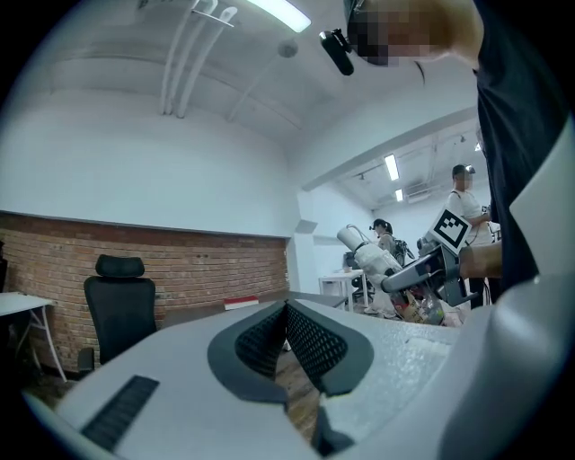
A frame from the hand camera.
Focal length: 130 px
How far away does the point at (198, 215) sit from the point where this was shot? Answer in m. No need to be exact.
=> 1.1 m
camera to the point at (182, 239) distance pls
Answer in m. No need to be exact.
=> 1.1 m
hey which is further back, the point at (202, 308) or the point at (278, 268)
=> the point at (278, 268)
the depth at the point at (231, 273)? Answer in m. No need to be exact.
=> 1.4 m
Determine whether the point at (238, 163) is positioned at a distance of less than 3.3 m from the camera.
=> yes
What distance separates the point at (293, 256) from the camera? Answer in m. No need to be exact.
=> 1.9 m
